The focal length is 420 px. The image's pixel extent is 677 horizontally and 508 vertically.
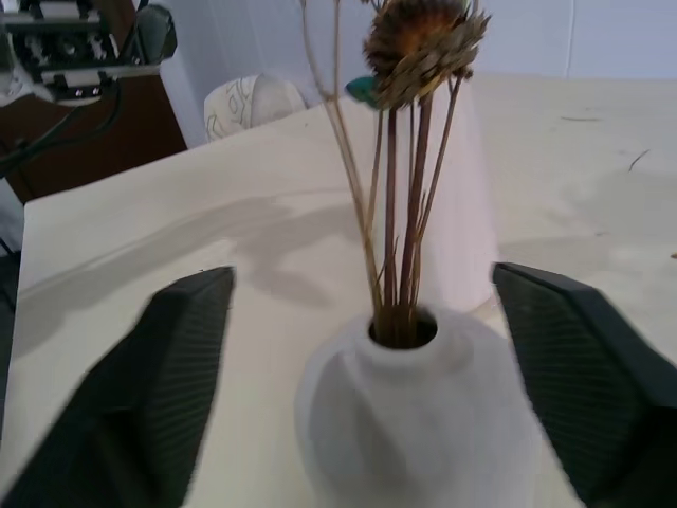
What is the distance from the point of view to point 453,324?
12.9cm

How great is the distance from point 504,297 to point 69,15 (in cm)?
28.8

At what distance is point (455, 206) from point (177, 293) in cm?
17.1

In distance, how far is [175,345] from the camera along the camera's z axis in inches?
2.58

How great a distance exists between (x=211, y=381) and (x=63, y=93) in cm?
25.7

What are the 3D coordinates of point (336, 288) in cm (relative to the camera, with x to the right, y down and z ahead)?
(0.3, 2.6, 30.6)

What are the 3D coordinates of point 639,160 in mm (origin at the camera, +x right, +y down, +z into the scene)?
(296, -90, 399)

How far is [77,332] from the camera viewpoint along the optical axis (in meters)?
0.320

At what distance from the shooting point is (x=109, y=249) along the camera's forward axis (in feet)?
1.433

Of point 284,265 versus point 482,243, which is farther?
point 284,265

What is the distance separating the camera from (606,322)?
68 mm

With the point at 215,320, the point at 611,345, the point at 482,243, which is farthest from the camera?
the point at 482,243

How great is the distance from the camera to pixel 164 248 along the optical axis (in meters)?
0.415

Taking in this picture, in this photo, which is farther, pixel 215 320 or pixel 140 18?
pixel 140 18

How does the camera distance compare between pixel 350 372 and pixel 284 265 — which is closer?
pixel 350 372

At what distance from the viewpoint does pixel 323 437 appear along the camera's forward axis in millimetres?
126

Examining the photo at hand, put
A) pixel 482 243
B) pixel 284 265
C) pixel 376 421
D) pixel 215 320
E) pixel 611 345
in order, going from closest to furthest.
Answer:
pixel 611 345 → pixel 215 320 → pixel 376 421 → pixel 482 243 → pixel 284 265

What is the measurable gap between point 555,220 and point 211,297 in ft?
1.071

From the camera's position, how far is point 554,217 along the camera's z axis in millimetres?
339

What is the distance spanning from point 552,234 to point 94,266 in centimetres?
41.5

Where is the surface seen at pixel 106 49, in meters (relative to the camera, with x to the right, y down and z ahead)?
(-0.144, -0.130, 0.264)

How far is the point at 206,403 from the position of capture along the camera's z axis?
81mm

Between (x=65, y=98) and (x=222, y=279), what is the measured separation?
242mm
